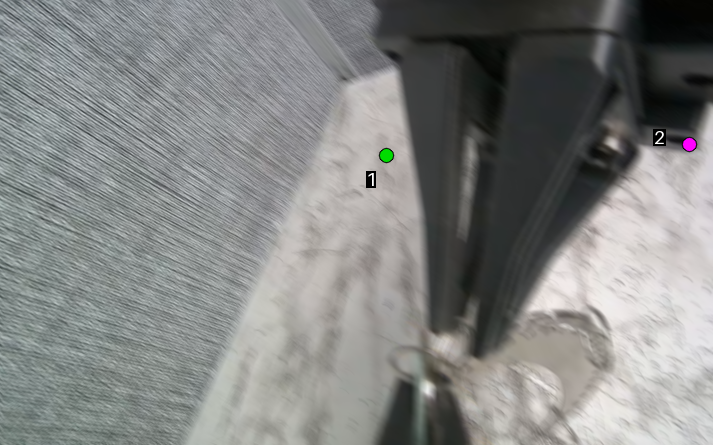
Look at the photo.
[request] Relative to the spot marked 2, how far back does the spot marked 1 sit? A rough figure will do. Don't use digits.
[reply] forty-eight centimetres
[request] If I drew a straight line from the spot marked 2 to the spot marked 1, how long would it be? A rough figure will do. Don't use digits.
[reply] forty-nine centimetres
